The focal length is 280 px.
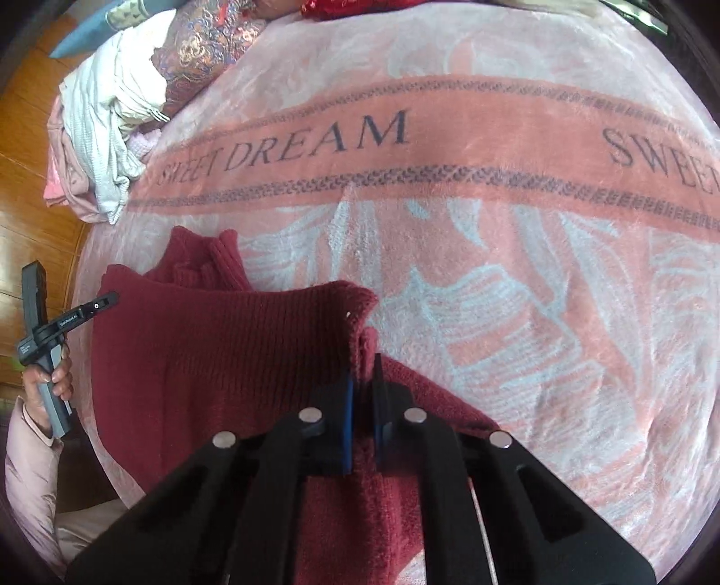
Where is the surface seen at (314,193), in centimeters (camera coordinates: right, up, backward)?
(-3.7, 8.0, -20.4)

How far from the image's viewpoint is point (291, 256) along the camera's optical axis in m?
0.197

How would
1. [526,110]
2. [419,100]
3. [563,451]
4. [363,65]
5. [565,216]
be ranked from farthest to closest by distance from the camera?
[363,65], [419,100], [526,110], [565,216], [563,451]

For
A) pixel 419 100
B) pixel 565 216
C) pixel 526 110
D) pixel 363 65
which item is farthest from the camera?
pixel 363 65

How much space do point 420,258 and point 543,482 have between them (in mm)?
136

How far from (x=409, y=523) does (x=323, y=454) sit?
9.1cm

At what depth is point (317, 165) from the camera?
210mm

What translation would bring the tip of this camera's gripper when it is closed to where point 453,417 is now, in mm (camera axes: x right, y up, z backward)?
(42, -20, 14)

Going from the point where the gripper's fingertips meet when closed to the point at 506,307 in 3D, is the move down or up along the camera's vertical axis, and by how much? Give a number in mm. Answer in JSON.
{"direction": "up", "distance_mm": 30}

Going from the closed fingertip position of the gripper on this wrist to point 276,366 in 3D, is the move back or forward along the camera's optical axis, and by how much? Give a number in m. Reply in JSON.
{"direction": "forward", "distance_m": 0.026}

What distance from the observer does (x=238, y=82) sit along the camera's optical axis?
1.151 feet

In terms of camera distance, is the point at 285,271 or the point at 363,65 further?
the point at 363,65

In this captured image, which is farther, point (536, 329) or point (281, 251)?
point (281, 251)

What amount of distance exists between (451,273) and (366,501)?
13.3 centimetres

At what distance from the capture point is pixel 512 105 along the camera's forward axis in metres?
0.161

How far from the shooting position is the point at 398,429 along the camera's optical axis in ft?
0.246

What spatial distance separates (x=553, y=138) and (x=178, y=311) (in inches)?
13.13

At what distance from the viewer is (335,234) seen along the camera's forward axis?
18.7 centimetres

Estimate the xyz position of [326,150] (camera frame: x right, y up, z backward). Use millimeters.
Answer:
(-29, 123, -212)

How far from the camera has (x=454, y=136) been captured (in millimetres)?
172

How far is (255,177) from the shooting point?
234mm

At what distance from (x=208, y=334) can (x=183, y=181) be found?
0.859 feet

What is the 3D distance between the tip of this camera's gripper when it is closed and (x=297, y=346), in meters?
0.045

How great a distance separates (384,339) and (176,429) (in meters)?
0.187

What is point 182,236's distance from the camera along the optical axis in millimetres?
245

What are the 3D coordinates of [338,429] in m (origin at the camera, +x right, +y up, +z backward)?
(-0.007, -0.040, -0.075)

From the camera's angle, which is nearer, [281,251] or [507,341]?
[507,341]
